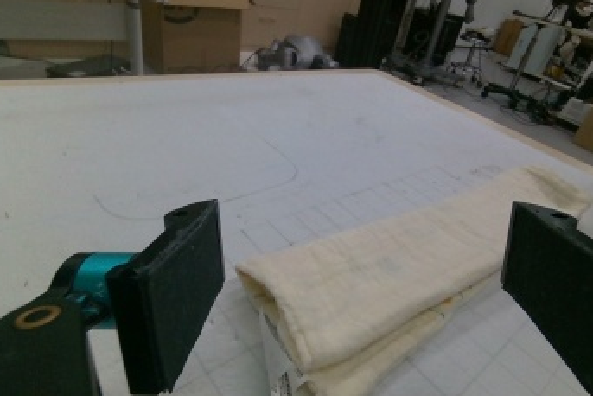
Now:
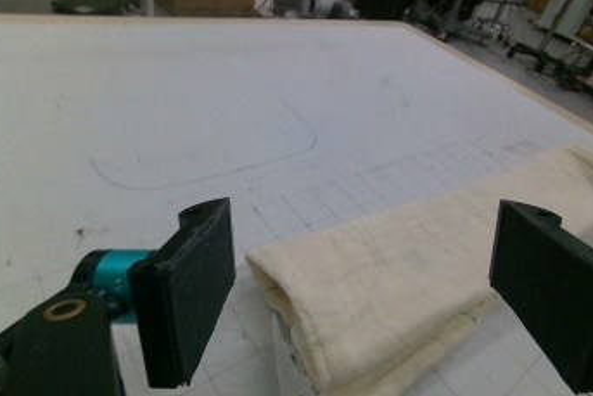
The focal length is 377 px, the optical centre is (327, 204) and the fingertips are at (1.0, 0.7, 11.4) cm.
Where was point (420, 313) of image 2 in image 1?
[391, 307]
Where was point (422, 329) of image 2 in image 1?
[393, 321]
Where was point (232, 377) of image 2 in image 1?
[227, 371]
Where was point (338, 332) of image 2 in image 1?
[318, 324]
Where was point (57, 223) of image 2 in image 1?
[67, 250]
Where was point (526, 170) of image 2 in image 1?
[488, 188]
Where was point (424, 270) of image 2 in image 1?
[394, 274]
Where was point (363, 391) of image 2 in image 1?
[343, 375]
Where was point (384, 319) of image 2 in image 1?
[359, 313]
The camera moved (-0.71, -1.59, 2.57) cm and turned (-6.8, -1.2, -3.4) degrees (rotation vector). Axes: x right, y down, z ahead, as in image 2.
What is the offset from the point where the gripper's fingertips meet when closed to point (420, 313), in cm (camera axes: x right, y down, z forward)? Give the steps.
Same point in image 1: (391, 307)
Lens distortion: small
Corrected for the turn = (391, 307) rotated by (6.8, 1.2, 3.4) degrees = (393, 264)
Shift in y = 264 - 313 = -49 px
Pixels from centre = 264 - 204 = 60 px
Depth = (focal length * move down - pixels from centre * move ahead) / shift = (377 * (-1.59) - 60 * 2.57) / (-49) = (-599.43 - 154.2) / (-49) = -753.63 / (-49) = 15.4 cm
Right of the camera = (x - centre x) * depth / focal length = (420 - 327) * 15.4 / 377 = 3.8 cm
Down from the camera = (y - centre y) * depth / focal length = (313 - 204) * 15.4 / 377 = 4.5 cm
Offset = (right, down, depth) - fingertips = (3.8, 4.5, 15.4) - (1.0, 0.7, 11.4) = (2.8, 3.8, 4.0) cm
Would the fingertips close on that exact spot? no
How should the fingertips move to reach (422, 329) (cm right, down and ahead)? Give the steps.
Same point in image 1: (393, 321)
Lens distortion: small
Corrected for the turn = (393, 321) rotated by (6.8, 1.2, 3.4) degrees = (394, 278)
Shift in y = 278 - 329 = -51 px
Pixels from centre = 278 - 204 = 74 px
Depth = (focal length * move down - pixels from centre * move ahead) / shift = (377 * (-1.59) - 74 * 2.57) / (-51) = (-599.43 - 190.18) / (-51) = -789.61 / (-51) = 15.5 cm
Right of the camera = (x - centre x) * depth / focal length = (422 - 327) * 15.5 / 377 = 3.9 cm
Down from the camera = (y - centre y) * depth / focal length = (329 - 204) * 15.5 / 377 = 5.1 cm
Offset = (right, down, depth) - fingertips = (3.9, 5.1, 15.5) - (1.0, 0.7, 11.4) = (2.9, 4.4, 4.1) cm
Would the fingertips close on that exact spot? no
